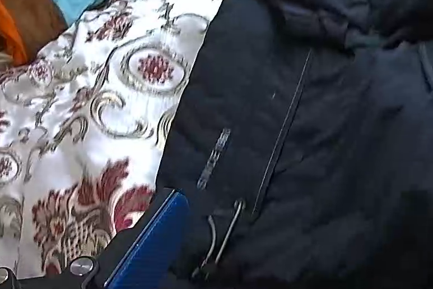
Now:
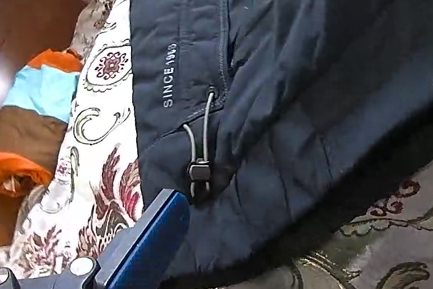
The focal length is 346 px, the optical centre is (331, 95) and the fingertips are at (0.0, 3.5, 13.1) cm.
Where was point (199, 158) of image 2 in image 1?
[213, 258]
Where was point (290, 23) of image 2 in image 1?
[331, 217]
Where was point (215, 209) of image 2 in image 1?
out of view
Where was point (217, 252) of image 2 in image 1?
out of view
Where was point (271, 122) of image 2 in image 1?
[286, 287]
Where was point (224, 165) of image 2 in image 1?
[230, 277]
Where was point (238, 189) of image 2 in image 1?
out of view
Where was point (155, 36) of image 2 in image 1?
[217, 109]
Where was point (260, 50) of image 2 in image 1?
[296, 207]
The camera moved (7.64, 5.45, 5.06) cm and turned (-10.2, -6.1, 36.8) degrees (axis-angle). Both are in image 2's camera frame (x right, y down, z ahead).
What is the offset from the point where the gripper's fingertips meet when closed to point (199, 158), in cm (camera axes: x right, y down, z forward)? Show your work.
In image 1: (213, 258)
Lens distortion: noticeable, but triangulation still works here
Without the rotation = (213, 258) rotated by (10.2, 6.1, -36.8) degrees = (349, 213)
Disparity in x = 349 - 199 = 150 px
Pixels from centre = 349 - 331 = 18 px
Depth = (focal length * move right - pixels from centre * move ahead) / disparity = (346 * 7.64 - 18 * 5.06) / 150 = (2643.44 - 91.08) / 150 = 2552.36 / 150 = 17.0 cm
Right of the camera ~ -6.9 cm
Down from the camera ~ 3.3 cm
From the fingertips = (right, down, depth) - fingertips = (-6.9, 3.3, 17.0) - (0.0, 3.5, 13.1) = (-6.9, -0.2, 3.9) cm
Between the fingers? no
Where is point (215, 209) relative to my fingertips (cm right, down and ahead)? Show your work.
In image 1: out of view, so can't triangulate
Depth by eye ~ 15.1 cm
Right of the camera ~ -5.5 cm
Down from the camera ~ 5.4 cm
From the fingertips = (right, down, depth) - fingertips = (-5.5, 5.4, 15.1) - (0.0, 3.5, 13.1) = (-5.5, 1.9, 2.0) cm
Between the fingers? no
